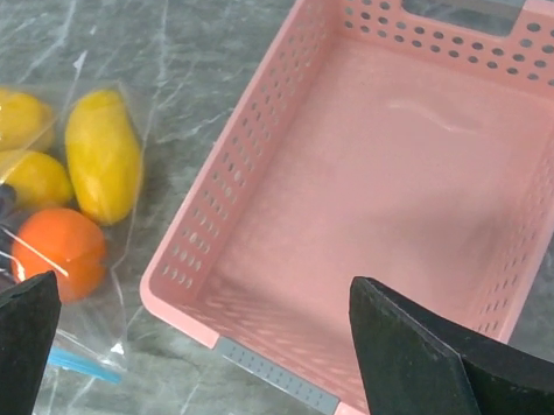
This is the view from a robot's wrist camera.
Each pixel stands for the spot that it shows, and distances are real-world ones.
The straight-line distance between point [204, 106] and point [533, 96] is 0.267m.
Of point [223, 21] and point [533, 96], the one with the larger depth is point [223, 21].
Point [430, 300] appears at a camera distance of 0.377m.
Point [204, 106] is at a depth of 0.459m.
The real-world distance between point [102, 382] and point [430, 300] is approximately 0.262m.
